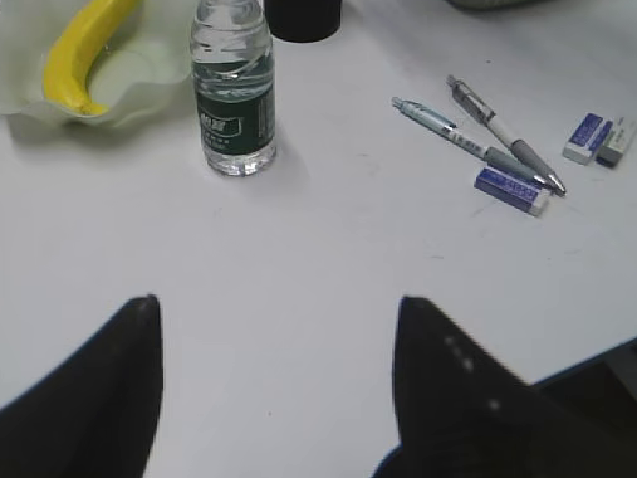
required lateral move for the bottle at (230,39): Left
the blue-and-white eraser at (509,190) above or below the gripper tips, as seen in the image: Above
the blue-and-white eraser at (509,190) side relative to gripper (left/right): Right
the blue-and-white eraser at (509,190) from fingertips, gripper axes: Right 175 mm, down 97 mm, forward 320 mm
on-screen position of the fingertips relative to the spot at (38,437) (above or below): Above
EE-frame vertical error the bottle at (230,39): Up 15 mm
